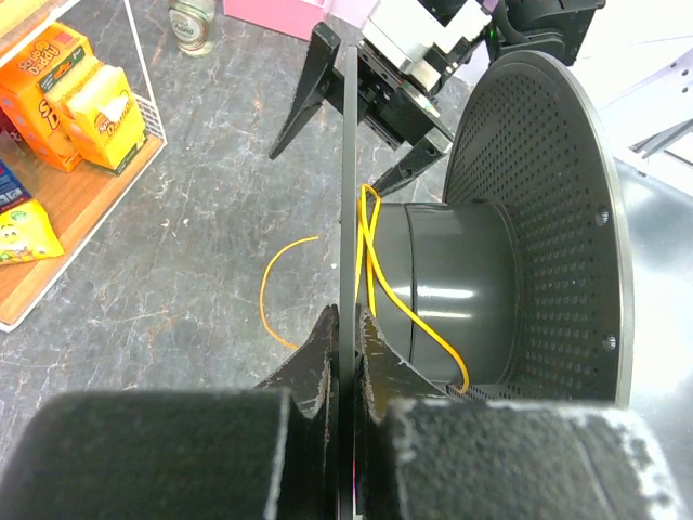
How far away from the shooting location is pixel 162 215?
553mm

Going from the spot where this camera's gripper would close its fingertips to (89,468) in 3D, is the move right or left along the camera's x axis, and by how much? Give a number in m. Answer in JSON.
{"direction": "left", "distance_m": 0.017}

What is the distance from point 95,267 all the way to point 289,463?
1.825ft

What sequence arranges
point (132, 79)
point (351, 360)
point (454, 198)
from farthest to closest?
1. point (132, 79)
2. point (454, 198)
3. point (351, 360)

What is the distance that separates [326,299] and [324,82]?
29.1 cm

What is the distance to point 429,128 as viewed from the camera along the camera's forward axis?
0.323m

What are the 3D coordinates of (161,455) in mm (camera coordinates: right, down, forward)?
(-14, 14, 31)

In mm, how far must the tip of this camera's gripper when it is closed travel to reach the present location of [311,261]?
430

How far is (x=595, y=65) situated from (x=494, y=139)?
695 mm

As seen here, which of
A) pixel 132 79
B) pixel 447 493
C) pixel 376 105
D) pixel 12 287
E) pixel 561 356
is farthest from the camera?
pixel 132 79

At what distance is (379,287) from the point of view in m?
0.158

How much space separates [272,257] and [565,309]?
0.474 meters

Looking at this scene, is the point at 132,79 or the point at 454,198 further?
the point at 132,79

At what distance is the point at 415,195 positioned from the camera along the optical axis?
661mm

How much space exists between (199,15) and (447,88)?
1.415 feet

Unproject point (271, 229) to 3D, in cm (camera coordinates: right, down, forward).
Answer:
(-11.2, -4.3, 58.1)

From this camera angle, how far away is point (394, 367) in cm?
9.0

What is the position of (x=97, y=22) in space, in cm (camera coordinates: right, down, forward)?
(-39.8, -37.2, 65.4)

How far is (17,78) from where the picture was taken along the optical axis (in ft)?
1.379

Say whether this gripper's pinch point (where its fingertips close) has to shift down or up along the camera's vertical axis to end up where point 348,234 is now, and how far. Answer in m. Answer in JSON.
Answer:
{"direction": "up", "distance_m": 0.025}

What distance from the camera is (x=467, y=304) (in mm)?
159

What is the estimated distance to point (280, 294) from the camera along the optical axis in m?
0.548

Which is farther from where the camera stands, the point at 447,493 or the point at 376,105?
the point at 376,105

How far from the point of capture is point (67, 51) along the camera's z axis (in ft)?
1.473

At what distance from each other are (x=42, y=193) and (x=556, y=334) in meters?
0.597

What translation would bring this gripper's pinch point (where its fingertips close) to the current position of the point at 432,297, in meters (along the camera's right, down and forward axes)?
(0.032, -0.006, 0.010)

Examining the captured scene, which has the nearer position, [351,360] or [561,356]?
[351,360]
